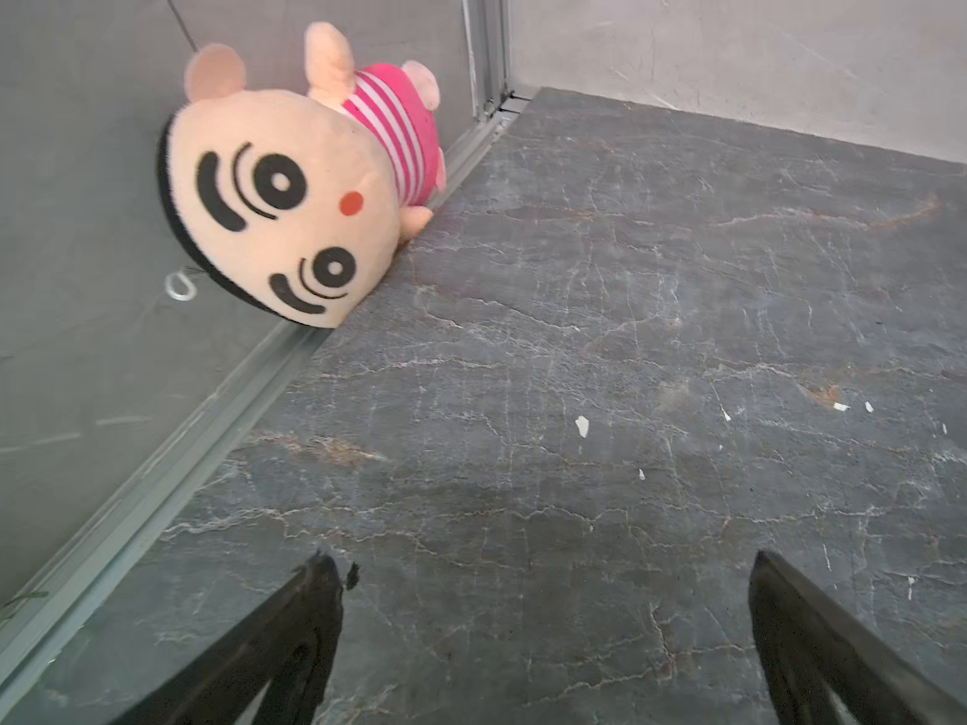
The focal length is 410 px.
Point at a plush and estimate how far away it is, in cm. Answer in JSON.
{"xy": [298, 182], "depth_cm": 19.8}
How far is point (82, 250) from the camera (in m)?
0.181
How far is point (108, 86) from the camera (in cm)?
17.6
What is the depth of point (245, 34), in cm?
22.0
